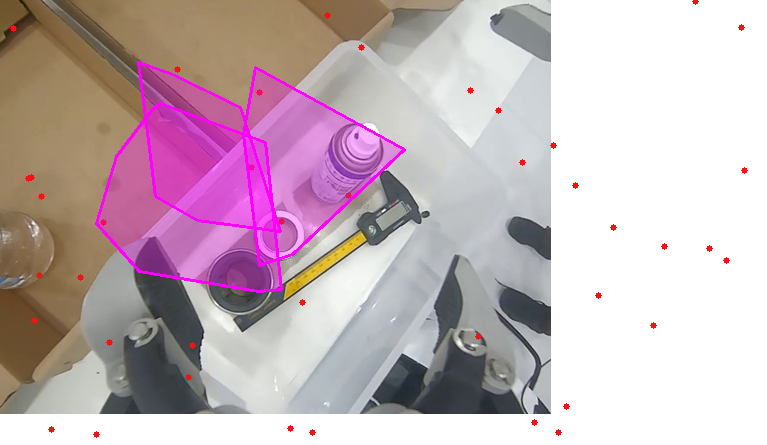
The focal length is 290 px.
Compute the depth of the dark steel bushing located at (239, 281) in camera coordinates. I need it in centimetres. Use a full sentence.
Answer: The dark steel bushing located at (239, 281) appears at a camera distance of 24.3 centimetres.
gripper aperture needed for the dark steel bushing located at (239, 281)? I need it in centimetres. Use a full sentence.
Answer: A gripper closing on the dark steel bushing located at (239, 281) needs an opening of about 5.0 centimetres.
